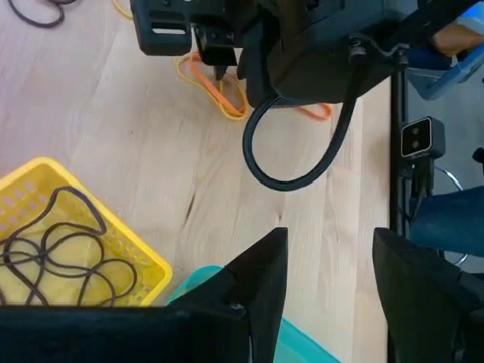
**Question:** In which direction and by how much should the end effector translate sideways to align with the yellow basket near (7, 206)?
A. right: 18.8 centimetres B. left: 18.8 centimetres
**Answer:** B

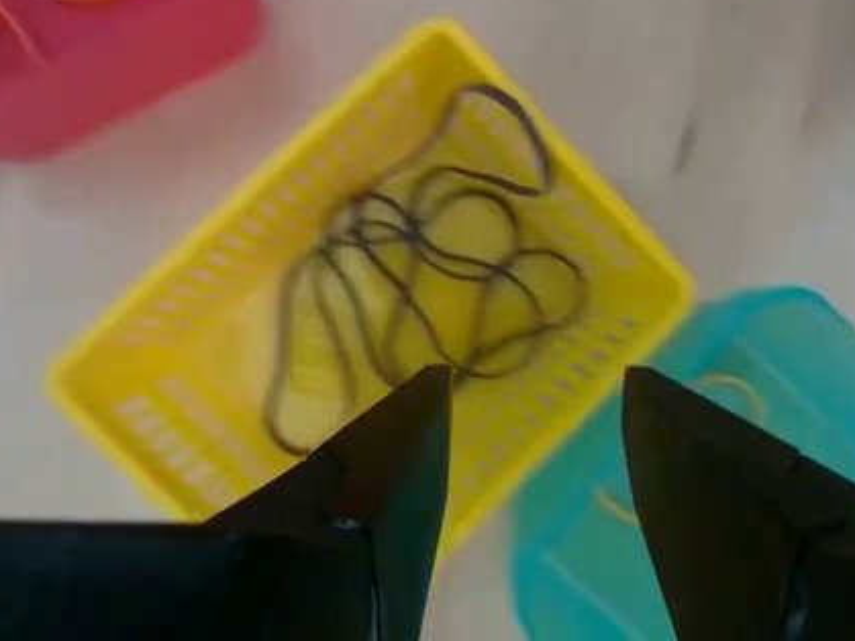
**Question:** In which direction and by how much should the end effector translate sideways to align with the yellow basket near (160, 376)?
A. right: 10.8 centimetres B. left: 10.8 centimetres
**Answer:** B

